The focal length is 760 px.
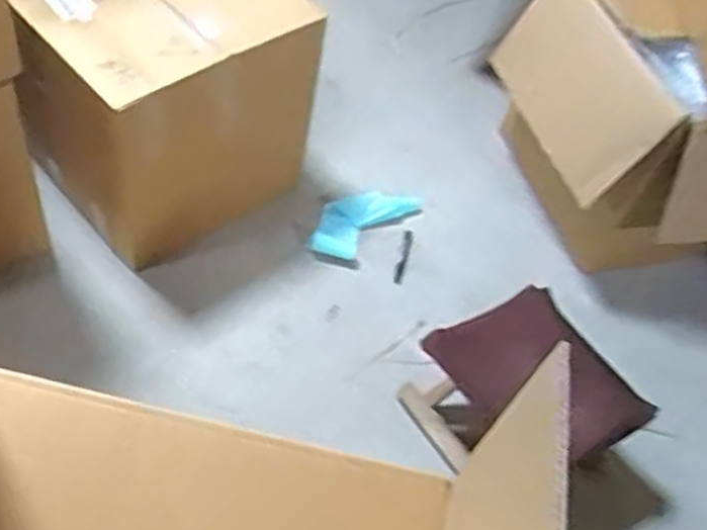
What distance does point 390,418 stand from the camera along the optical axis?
1.340 meters

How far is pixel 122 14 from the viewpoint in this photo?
52.84 inches

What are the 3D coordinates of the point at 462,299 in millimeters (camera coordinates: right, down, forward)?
(205, 71, 1526)

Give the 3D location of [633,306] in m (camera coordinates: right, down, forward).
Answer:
(0.592, 0.097, 1.748)

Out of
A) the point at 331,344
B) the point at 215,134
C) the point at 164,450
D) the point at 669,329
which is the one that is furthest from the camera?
the point at 669,329

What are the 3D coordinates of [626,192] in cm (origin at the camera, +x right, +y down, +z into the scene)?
(46.0, -11.8, 141.8)

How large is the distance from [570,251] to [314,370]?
2.490 ft

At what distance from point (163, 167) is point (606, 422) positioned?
88.6 cm

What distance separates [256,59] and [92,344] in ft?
1.955

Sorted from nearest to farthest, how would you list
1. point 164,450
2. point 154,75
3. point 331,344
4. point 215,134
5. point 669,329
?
point 164,450, point 154,75, point 215,134, point 331,344, point 669,329

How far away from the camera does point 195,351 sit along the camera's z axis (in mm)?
1371

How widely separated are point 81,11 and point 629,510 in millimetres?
1240

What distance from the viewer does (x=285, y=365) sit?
4.471 ft

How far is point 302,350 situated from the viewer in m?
1.429

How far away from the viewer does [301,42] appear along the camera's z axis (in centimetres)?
135.6

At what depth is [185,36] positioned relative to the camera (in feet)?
4.422

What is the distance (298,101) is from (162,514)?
3.166 ft

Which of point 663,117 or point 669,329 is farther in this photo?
point 669,329

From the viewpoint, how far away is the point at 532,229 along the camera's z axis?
1.794m

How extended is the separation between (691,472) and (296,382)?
2.427 ft

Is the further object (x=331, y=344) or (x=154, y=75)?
(x=331, y=344)

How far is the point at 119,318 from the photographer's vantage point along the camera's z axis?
1.415 meters
